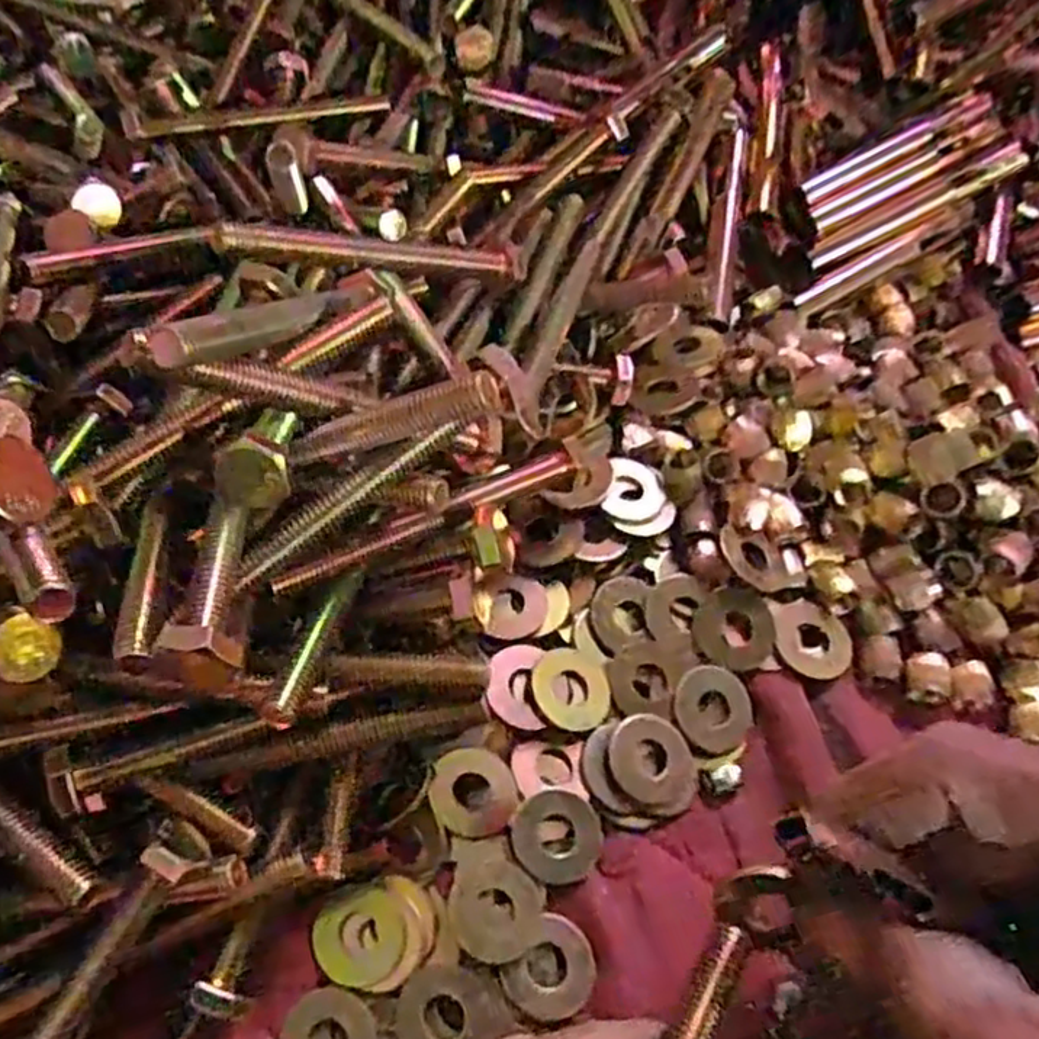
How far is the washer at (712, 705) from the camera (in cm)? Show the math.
Endpoints: (712, 664), (712, 756)
Actual span ≈ 2.7 cm
Span in pixels = 756 - 664 = 92 px
Focal length ≈ 890 px
Depth = focal length · actual span / span in pixels = 890 · 2.7 / 92 = 26.1 cm
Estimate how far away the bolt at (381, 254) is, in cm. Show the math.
Endpoints: (211, 234), (515, 268)
Actual span ≈ 9.1 cm
Span in pixels = √((515 - 211)² + (268 - 234)²) = 306 px
Depth = focal length · actual span / span in pixels = 890 · 9.1 / 306 = 26.5 cm
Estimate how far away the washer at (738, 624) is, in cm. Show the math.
Endpoints: (734, 586), (734, 671)
Actual span ≈ 2.6 cm
Span in pixels = 671 - 586 = 85 px
Depth = focal length · actual span / span in pixels = 890 · 2.6 / 85 = 27.2 cm
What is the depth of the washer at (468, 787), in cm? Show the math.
Endpoints: (427, 792), (519, 793)
Actual span ≈ 2.6 cm
Span in pixels = √((519 - 427)² + (793 - 792)²) = 92 px
Depth = focal length · actual span / span in pixels = 890 · 2.6 / 92 = 25.2 cm
